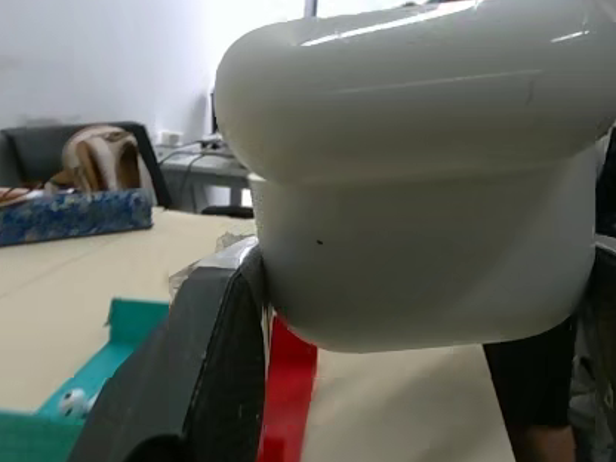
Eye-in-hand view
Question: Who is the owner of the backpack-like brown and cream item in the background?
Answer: The photo does not show who owns that item, so I cannot tell.

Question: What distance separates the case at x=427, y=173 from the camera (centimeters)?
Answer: Around 7.6 centimeters.

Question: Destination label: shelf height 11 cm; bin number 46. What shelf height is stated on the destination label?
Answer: 11 cm.

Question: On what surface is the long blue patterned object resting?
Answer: On the beige tabletop.

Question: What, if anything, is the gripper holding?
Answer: The gripper is holding a glossy white object with rounded edges.

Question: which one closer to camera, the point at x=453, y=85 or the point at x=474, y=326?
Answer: The point at x=453, y=85.

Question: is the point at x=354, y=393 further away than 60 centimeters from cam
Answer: No.

